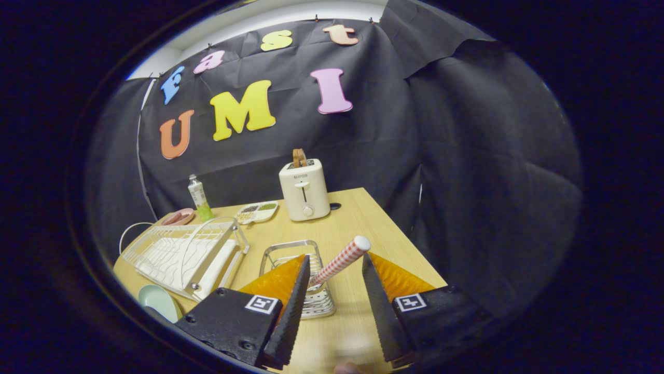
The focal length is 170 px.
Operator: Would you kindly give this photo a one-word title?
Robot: Tabletop
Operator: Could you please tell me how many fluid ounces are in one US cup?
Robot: 8 fluid ounces
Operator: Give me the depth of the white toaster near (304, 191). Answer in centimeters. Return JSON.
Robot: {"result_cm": 42.5}
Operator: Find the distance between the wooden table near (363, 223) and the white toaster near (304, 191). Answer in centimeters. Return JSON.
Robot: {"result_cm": 17.4}
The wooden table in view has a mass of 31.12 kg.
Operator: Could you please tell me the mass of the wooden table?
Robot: 31.12 kg
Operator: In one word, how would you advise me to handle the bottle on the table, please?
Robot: Upright
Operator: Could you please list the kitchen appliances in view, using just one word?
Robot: Toaster
